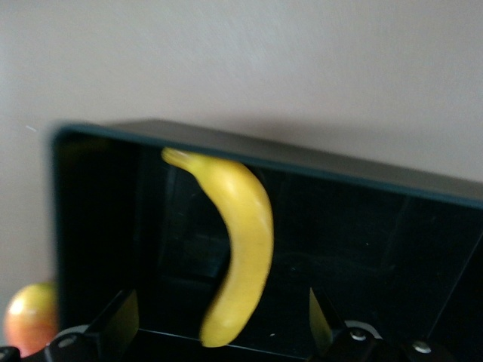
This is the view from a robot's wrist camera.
**Question:** Tell me the gap between the fingertips and the banana. I need it in cm. Digits only.
**Answer:** 7.6

**Question:** Tell me the gap between the fingertips and the apple. I need it in cm. Digits only.
**Answer:** 20.7

